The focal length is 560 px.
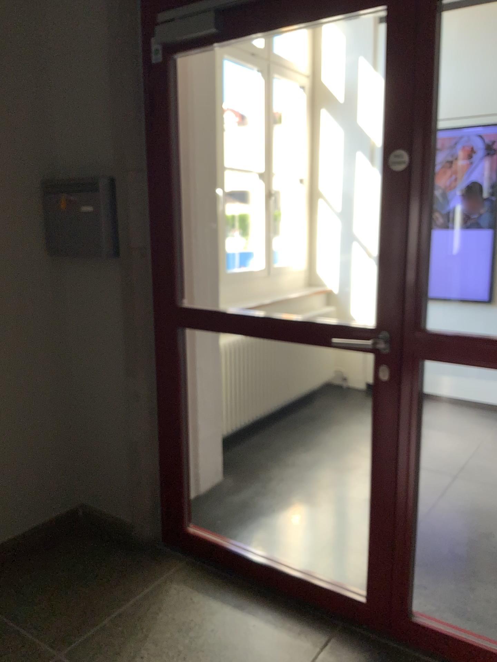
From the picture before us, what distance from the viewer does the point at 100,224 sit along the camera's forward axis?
227 cm

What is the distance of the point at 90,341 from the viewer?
2.57 m

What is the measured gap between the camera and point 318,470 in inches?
129

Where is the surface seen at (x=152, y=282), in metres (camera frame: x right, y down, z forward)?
(-0.40, -0.20, 2.32)

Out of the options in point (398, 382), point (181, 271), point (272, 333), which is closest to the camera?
point (398, 382)

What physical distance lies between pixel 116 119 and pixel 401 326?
4.53 ft

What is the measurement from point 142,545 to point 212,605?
1.72ft

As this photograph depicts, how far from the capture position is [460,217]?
4.09 metres

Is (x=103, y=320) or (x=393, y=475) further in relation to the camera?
(x=103, y=320)

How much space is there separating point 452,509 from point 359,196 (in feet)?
8.65

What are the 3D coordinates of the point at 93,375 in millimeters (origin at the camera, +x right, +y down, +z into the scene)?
(-727, 214, 2602)

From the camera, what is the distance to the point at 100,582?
89.4 inches

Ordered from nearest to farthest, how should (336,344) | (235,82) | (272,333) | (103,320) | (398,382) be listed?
(398,382) → (336,344) → (272,333) → (103,320) → (235,82)

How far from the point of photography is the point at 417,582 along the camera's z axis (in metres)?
2.28

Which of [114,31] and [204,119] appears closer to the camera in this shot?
[114,31]

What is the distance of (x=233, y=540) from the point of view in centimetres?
244

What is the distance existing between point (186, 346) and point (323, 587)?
1210 mm

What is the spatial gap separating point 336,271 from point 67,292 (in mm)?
2739

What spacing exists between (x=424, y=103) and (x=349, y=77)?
10.2 feet

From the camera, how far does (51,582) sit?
227 cm

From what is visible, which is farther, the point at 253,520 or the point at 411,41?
the point at 253,520

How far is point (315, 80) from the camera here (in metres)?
4.58

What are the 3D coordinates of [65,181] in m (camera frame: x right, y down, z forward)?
(-0.78, -0.62, 2.36)
